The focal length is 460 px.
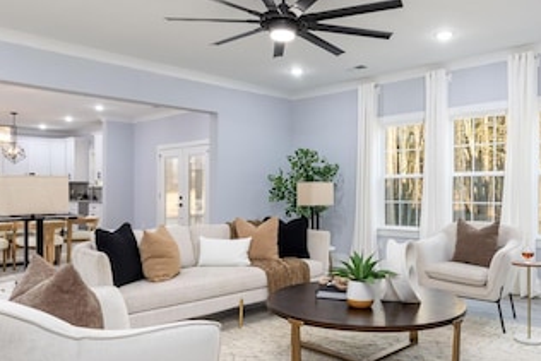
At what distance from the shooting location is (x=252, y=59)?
5.64 metres

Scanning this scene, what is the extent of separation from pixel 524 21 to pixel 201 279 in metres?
3.73

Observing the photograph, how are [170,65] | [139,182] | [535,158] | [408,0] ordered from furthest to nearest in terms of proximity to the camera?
1. [139,182]
2. [170,65]
3. [535,158]
4. [408,0]

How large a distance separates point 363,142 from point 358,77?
3.00 ft

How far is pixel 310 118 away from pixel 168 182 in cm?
341

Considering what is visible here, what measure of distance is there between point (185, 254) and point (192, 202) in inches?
171

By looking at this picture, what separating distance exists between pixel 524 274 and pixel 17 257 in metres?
7.78

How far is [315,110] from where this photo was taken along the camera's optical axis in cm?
719

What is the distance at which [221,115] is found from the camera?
6607mm

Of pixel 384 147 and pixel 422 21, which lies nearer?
pixel 422 21

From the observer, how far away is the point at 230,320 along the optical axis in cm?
415

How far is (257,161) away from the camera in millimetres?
7030

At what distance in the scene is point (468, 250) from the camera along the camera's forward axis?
419cm

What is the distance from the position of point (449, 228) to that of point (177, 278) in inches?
107

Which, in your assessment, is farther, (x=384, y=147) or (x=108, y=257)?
(x=384, y=147)

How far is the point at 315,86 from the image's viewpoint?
277 inches

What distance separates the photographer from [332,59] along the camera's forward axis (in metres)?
5.55

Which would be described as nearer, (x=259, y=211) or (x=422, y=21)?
(x=422, y=21)

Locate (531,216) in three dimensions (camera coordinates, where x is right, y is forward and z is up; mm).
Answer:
(2822, 4711, -388)

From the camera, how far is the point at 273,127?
7265 millimetres

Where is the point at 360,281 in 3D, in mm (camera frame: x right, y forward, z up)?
(562, 2770, -621)

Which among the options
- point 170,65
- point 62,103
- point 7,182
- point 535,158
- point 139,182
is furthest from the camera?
point 139,182

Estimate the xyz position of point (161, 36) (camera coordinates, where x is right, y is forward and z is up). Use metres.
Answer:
(-1.08, 4.94, 1.46)
